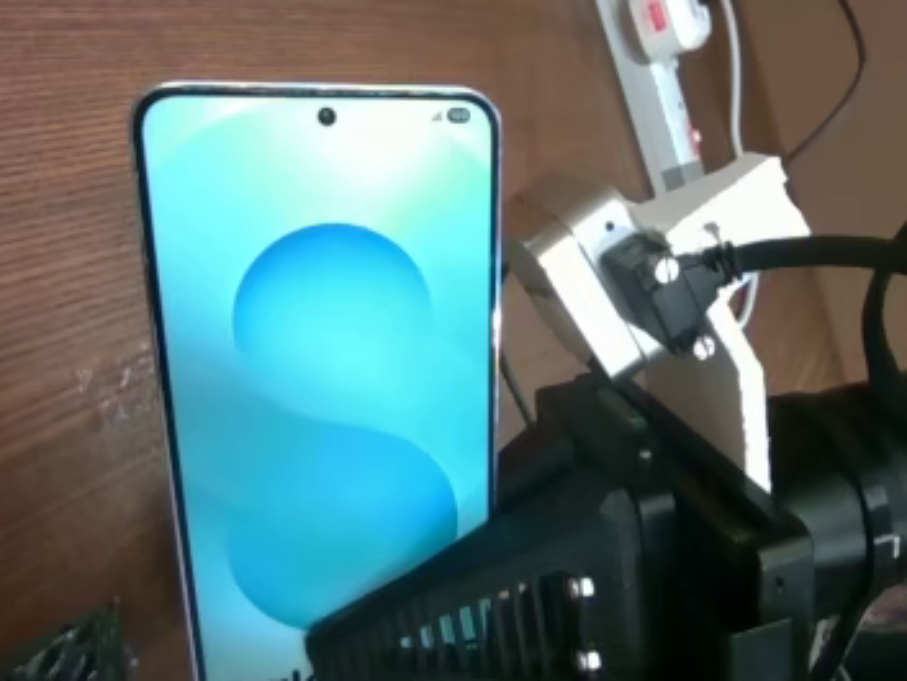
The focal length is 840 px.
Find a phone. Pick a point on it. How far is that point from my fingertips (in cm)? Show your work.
Where the fingertips would meet: at (525, 657), depth ≈ 9.5 cm
Phone: at (317, 188), depth ≈ 15.0 cm
Ahead = object depth - fingertip depth = 15.0 - 9.5 = 5.5 cm
Right of the fingertips ≈ -3.8 cm
Down from the fingertips ≈ -6.5 cm
Distance = √(ahead² + right² + down²) = √(5.5² + (-3.8)² + (-6.5)²) = 9.3 cm
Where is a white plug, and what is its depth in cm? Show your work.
Location: (671, 24)
Opposite edges: (630, 29), (699, 2)
Span in pixels = √((699 - 630)² + (29 - 2)²) = 74 px
Real span ≈ 4.6 cm
Depth = focal length · real span / span in pixels = 840 · 4.6 / 74 = 52.2 cm
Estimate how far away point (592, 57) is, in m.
0.516
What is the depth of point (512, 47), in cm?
43.3
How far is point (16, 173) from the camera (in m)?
0.207
